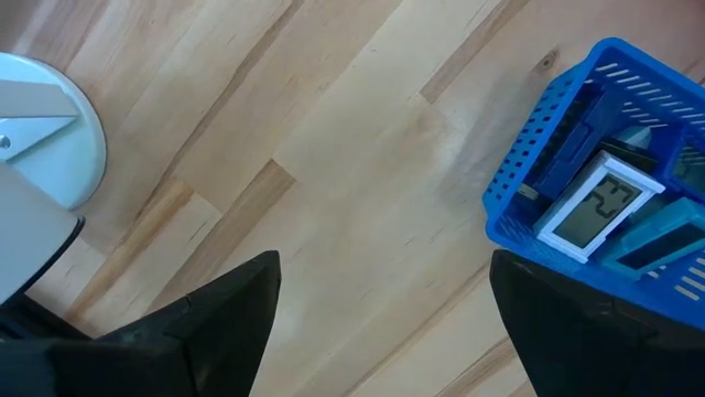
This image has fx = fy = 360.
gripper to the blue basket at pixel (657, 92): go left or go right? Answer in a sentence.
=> The side of the gripper that the blue basket at pixel (657, 92) is on is the right.
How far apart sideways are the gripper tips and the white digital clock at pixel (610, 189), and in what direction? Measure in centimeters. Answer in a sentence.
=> With respect to the gripper tips, the lateral displacement of the white digital clock at pixel (610, 189) is 13.6 cm to the right.
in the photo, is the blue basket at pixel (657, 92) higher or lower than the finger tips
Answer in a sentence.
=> In the photo, the blue basket at pixel (657, 92) appears higher than the finger tips.
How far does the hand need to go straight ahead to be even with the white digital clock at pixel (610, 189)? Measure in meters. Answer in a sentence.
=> Only counting the approach direction, the white digital clock at pixel (610, 189) is forward of the fingertip plane by 0.097 m.
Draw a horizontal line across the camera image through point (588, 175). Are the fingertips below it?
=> Yes.
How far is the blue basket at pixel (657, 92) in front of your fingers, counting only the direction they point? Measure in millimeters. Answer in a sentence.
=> Along the gripper's pointing direction, the blue basket at pixel (657, 92) lies ahead of the fingertips by 97 mm.
